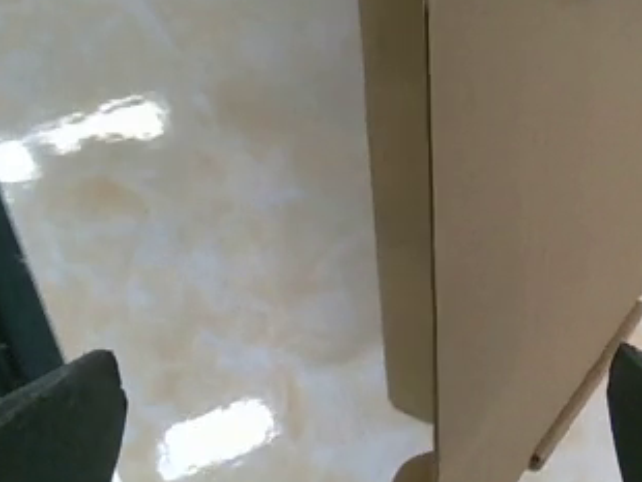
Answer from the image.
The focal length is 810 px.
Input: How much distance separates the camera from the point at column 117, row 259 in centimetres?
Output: 27.5 centimeters
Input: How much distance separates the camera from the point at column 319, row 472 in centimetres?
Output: 29.9 centimeters
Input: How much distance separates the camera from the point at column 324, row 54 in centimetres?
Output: 28.6 centimeters
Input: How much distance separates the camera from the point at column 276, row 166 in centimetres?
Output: 28.5 centimeters
